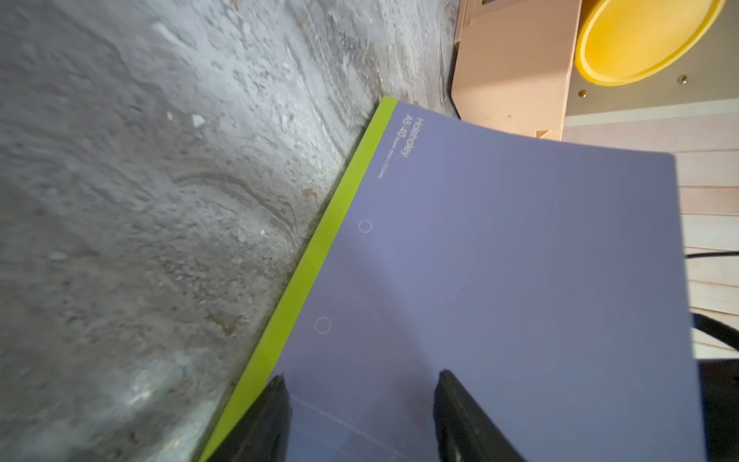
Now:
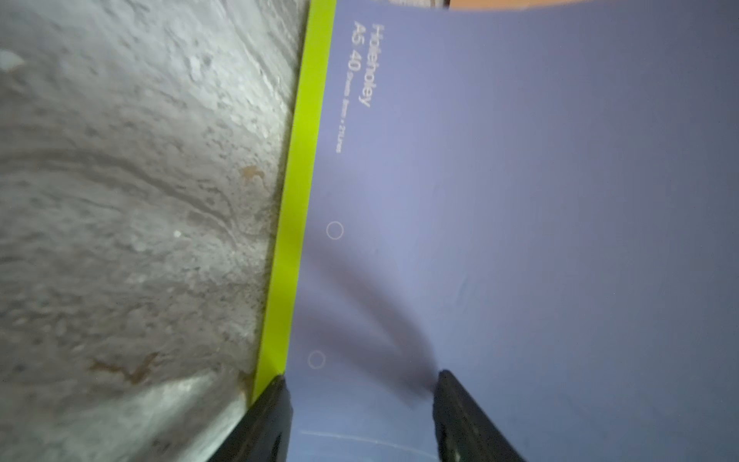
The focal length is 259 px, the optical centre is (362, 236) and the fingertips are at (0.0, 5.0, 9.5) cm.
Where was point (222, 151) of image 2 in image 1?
[293, 177]
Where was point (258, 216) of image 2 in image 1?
[310, 225]
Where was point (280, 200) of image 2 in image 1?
[323, 213]
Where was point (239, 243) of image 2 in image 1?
[296, 243]
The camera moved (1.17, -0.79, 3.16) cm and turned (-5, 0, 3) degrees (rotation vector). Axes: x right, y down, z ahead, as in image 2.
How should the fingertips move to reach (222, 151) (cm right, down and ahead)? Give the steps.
Match in image 1: (293, 177)
Lens distortion: small
With the camera's turn undone = (293, 177) rotated by (5, 0, -3) degrees = (288, 157)
Parallax in x = 288 − 222 = 66 px
Pixels from centre = 288 − 362 = -74 px
Depth = (focal length × move right − pixels from centre × move ahead) / parallax = (259 × 1.17 − (-74) × 3.16) / 66 = (303.03 − (-233.84)) / 66 = 536.87 / 66 = 8.1 cm
Right of the camera ≈ -4.4 cm
Down from the camera ≈ -2.5 cm
From the fingertips = (right, down, depth) − fingertips = (-4.4, -2.5, 8.1) − (0.0, 5.0, 9.5) = (-4.4, -7.5, -1.4) cm
Between the fingers? no
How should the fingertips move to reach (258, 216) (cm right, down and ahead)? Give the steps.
Match in image 1: (310, 225)
Lens distortion: small
With the camera's turn undone = (310, 225) rotated by (5, 0, -3) degrees = (309, 205)
Parallax in x = 309 − 258 = 51 px
Pixels from centre = 309 − 362 = -53 px
Depth = (focal length × move right − pixels from centre × move ahead) / parallax = (259 × 1.17 − (-53) × 3.16) / 51 = (303.03 − (-167.48)) / 51 = 470.51 / 51 = 9.2 cm
Right of the camera = (x − centre x) × depth / focal length = (258 − 362) × 9.2 / 259 = -3.7 cm
Down from the camera = (y − centre y) × depth / focal length = (216 − 236) × 9.2 / 259 = -0.7 cm
From the fingertips = (right, down, depth) − fingertips = (-3.7, -0.7, 9.2) − (0.0, 5.0, 9.5) = (-3.7, -5.7, -0.3) cm
Between the fingers? no
